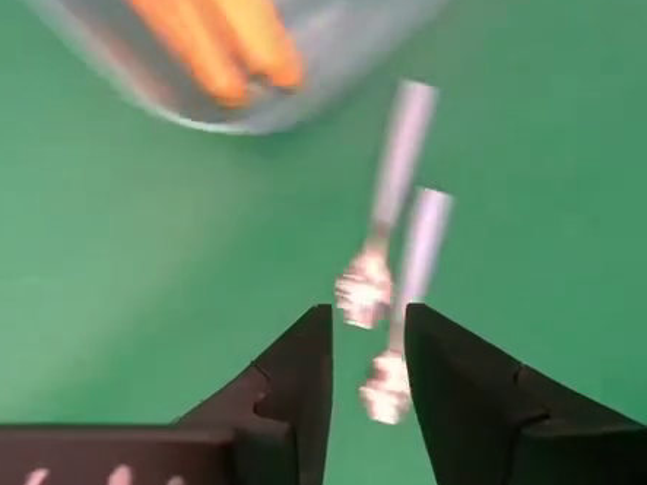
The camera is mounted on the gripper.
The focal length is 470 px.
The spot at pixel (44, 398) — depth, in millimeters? 300
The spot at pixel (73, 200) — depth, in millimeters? 286
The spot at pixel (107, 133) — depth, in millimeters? 283
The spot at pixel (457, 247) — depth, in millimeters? 311
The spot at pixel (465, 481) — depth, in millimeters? 73
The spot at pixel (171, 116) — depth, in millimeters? 276
